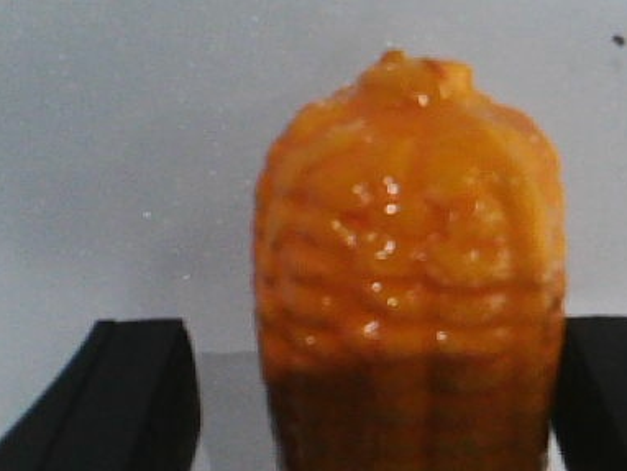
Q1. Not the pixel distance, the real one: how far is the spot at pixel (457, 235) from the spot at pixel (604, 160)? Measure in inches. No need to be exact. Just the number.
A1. 2

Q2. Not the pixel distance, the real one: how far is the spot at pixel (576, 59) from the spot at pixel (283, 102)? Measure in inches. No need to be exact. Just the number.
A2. 2

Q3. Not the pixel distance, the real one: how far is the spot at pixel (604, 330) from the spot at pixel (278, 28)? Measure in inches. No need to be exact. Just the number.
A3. 3

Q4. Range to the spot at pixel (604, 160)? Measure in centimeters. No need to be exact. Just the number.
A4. 13

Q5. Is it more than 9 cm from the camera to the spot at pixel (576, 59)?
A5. yep

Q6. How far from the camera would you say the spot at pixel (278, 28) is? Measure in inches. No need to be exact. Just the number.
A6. 5

